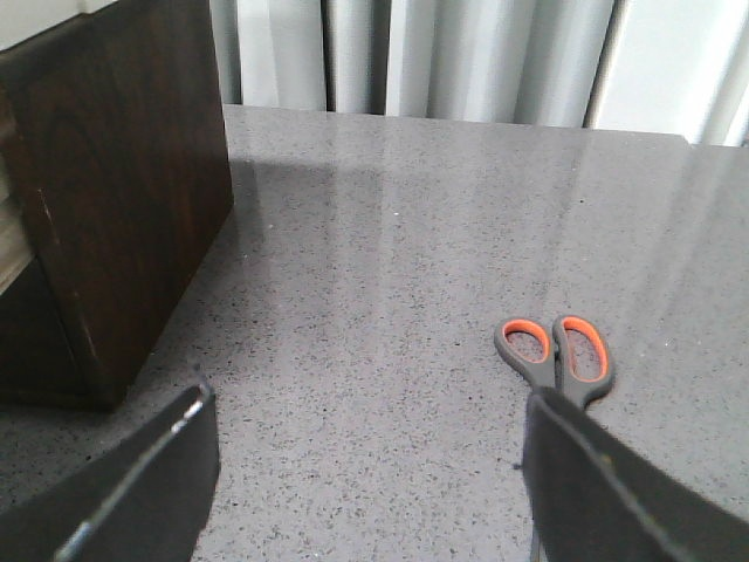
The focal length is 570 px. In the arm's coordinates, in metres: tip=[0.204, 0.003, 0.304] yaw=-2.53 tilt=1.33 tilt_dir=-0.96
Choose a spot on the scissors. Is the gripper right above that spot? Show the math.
Scissors: at (556, 357)
Where the gripper would land: below the picture
Offset right in the picture ~ 0.122 m
Offset up in the picture ~ 0.210 m
Picture right, in the arm's axes = (cos(yaw), sin(yaw)) = (cos(-2.53), sin(-2.53)) = (-0.819, -0.574)
Picture up, in the arm's axes = (-sin(yaw), cos(yaw)) = (0.574, -0.819)
Move = offset right * picture right + offset up * picture up = 0.122 * (-0.819, -0.574) + 0.210 * (0.574, -0.819) = (0.021, -0.242) m
Goal = tip + move = (0.204, 0.003) + (0.021, -0.242) = (0.225, -0.239) m
Distance to move = sqrt(0.021**2 + (-0.242)**2) = 0.243 m
Lined up (within 0.02 m)? 0.243 >= 0.02, so no
